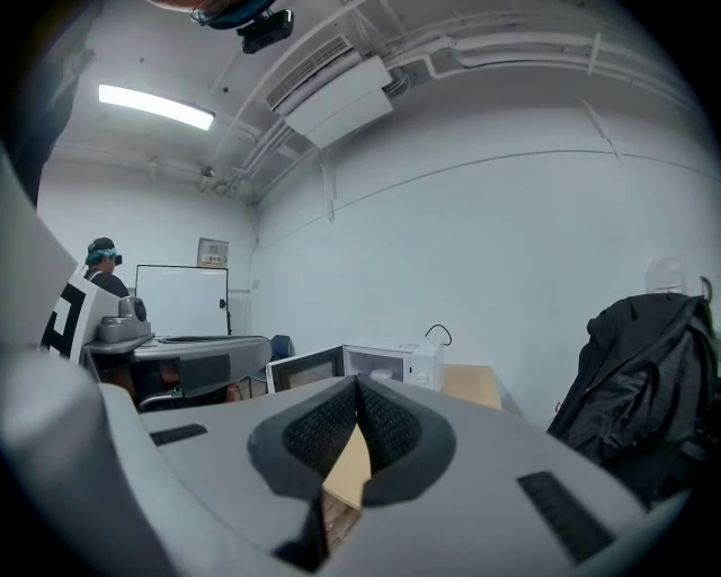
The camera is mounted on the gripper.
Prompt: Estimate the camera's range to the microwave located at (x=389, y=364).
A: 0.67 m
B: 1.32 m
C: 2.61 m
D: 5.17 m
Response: A

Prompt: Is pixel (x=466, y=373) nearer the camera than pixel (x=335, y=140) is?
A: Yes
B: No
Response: A

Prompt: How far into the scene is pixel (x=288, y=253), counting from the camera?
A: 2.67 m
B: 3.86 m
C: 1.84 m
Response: C

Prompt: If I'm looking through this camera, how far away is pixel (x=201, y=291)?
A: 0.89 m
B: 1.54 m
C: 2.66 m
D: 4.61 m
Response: B

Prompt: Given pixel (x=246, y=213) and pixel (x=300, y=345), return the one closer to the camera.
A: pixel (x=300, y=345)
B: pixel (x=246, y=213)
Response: A

